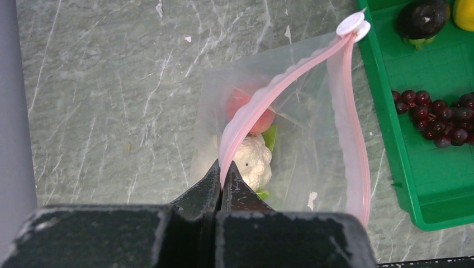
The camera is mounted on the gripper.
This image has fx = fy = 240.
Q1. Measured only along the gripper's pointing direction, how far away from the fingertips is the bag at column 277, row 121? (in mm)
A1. Only counting the approach direction, the bag at column 277, row 121 is forward of the fingertip plane by 210 millimeters.

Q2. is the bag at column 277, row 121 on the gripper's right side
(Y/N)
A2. Y

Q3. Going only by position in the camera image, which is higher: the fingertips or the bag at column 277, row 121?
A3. The bag at column 277, row 121 is higher in the camera image.

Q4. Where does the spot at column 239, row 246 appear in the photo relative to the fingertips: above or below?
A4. In the photo, the spot at column 239, row 246 is below the fingertips.

